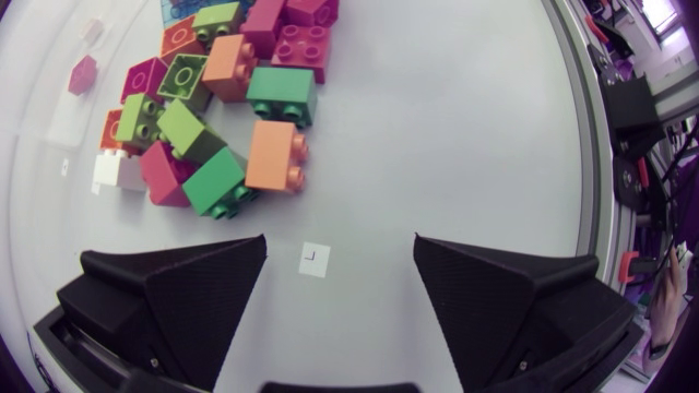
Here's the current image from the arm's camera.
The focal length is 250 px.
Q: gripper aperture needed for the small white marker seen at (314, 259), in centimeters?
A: 1.6 centimeters
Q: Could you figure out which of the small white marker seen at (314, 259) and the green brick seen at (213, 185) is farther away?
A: the small white marker
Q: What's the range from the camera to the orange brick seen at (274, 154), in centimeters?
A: 10.8 centimeters
